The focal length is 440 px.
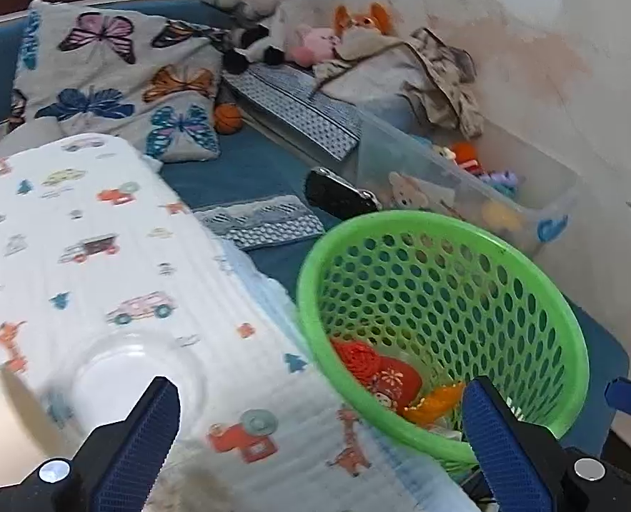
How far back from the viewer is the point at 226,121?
119.8 centimetres

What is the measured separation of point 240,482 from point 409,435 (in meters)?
0.11

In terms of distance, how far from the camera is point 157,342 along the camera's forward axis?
0.963 ft

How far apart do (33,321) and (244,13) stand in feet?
4.01

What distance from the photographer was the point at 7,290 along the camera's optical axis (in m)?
0.30

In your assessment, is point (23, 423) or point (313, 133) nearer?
point (23, 423)

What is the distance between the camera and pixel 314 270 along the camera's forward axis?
355mm

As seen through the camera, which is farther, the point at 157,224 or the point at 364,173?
the point at 364,173

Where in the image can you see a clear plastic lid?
[137,371]

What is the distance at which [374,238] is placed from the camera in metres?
0.44

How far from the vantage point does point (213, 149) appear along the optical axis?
42.98 inches

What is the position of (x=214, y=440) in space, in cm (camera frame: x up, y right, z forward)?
(-11.2, -6.2, 24.7)

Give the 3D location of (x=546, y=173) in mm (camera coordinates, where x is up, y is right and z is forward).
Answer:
(187, 511, 870)

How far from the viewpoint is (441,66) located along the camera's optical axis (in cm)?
90.5

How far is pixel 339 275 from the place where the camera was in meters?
0.42

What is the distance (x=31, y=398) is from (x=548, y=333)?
1.435 feet

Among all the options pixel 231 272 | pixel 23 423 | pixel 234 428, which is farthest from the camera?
pixel 231 272

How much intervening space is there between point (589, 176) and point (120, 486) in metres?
0.98
